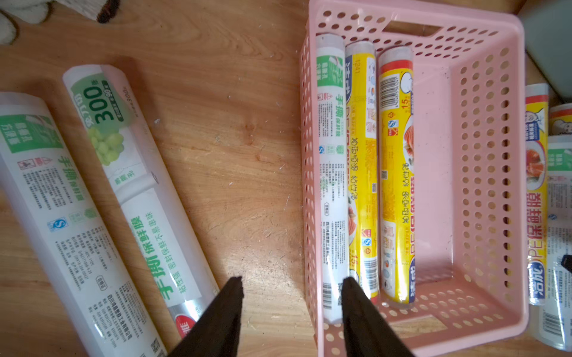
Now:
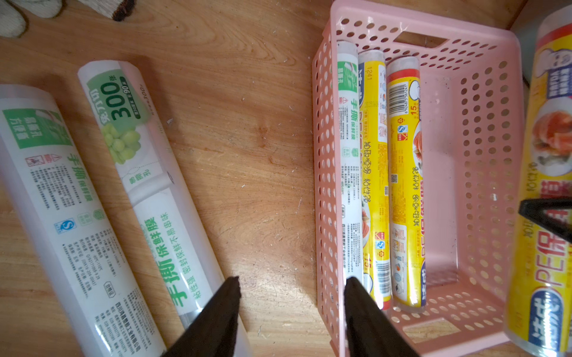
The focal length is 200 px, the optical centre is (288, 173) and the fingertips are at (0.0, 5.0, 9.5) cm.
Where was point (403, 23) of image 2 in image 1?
[395, 12]
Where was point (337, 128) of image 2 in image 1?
[318, 126]
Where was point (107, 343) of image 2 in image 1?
[101, 331]
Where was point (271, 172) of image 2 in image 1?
[258, 170]
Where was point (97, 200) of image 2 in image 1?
[89, 199]
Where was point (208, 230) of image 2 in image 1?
[196, 226]
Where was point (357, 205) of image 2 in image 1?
[343, 203]
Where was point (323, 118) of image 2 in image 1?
[307, 115]
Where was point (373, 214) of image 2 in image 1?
[360, 211]
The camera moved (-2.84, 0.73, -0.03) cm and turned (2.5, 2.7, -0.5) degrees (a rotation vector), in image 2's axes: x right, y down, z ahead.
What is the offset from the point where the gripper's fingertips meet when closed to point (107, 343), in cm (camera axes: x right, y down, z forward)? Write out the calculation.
Match in image 1: (101, 331)
Lens distortion: small
With the camera's turn undone = (101, 331) rotated by (-2.5, -2.7, 0.5) degrees = (73, 352)
Parallax in x = 73 - 107 = -34 px
Pixels from centre = 73 - 288 = -215 px
Depth = (focal length * move right - pixels from centre * move ahead) / parallax = (200 * (-2.84) - (-215) * (-0.03)) / (-34) = (-568 - 6.45) / (-34) = -574.45 / (-34) = 16.9 cm
Right of the camera ~ -15.3 cm
Down from the camera ~ 13.5 cm
Offset = (right, down, depth) - fingertips = (-15.3, 13.5, 16.9) - (0.0, 5.0, 9.5) = (-15.3, 8.5, 7.4) cm
Between the fingers? no
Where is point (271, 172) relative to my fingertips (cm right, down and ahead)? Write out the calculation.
Match in image 1: (258, 170)
Lens distortion: small
With the camera's turn undone = (258, 170) rotated by (-2.5, -2.7, 0.5) degrees = (248, 178)
Parallax in x = 248 - 271 = -23 px
Pixels from centre = 248 - 288 = -40 px
Depth = (focal length * move right - pixels from centre * move ahead) / parallax = (200 * (-2.84) - (-40) * (-0.03)) / (-23) = (-568 - 1.2) / (-23) = -569.2 / (-23) = 24.7 cm
Right of the camera = (x - centre x) * depth / focal length = (271 - 288) * 24.7 / 200 = -2.1 cm
Down from the camera = (y - centre y) * depth / focal length = (172 - 173) * 24.7 / 200 = -0.1 cm
Offset = (right, down, depth) - fingertips = (-2.1, -0.1, 24.7) - (0.0, 5.0, 9.5) = (-2.1, -5.1, 15.2) cm
Between the fingers? no
